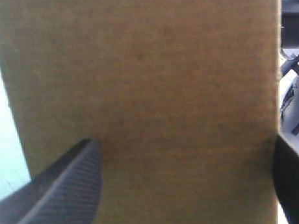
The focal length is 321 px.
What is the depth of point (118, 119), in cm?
11.5
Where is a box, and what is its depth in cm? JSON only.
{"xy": [142, 65], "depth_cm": 10.9}
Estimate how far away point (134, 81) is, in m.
0.11
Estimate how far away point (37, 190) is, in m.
0.08
